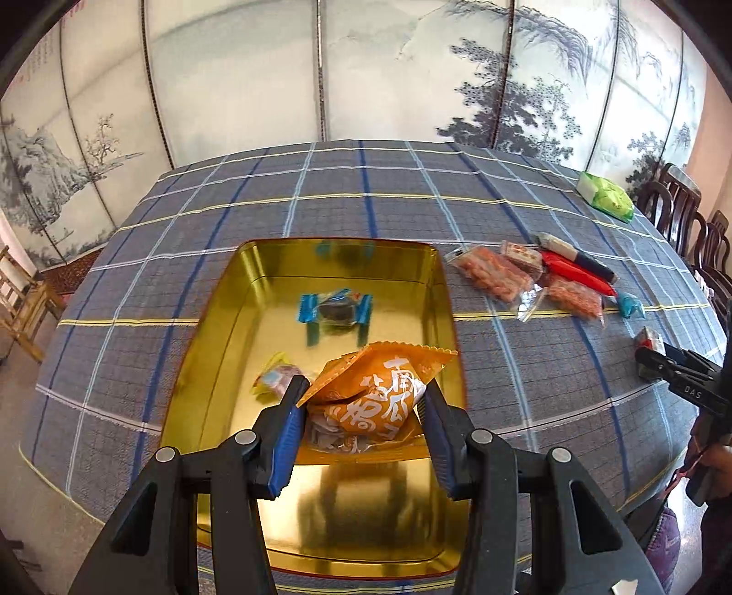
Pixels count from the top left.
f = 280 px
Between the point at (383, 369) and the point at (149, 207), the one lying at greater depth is the point at (149, 207).
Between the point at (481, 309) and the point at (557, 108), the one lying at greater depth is the point at (557, 108).
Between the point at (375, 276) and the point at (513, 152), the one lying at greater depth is the point at (513, 152).
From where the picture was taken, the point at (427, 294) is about 10 in away.
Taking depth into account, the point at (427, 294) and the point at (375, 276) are 2 in apart.
